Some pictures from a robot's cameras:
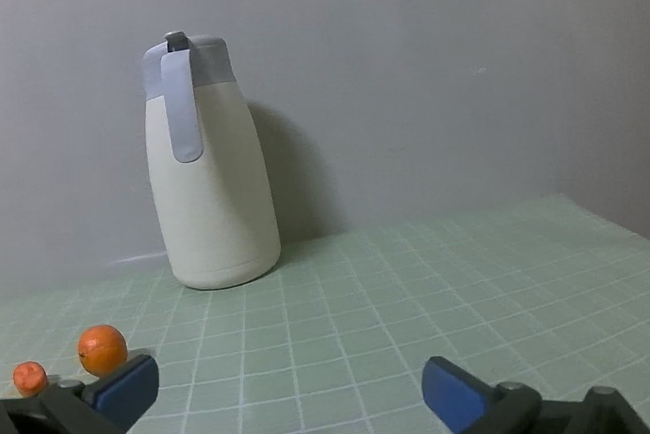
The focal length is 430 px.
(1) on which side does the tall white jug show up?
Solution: Left.
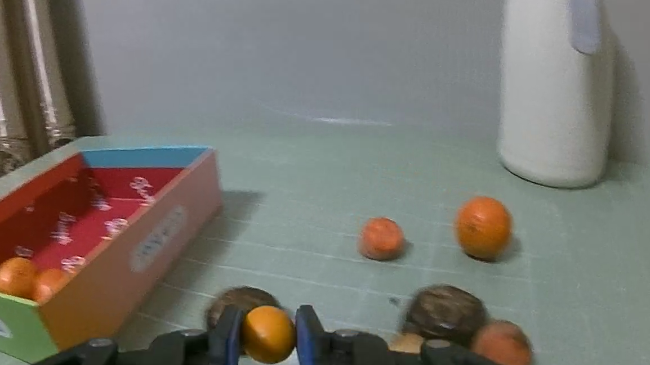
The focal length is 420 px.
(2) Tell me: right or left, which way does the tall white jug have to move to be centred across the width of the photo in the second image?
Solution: Left.
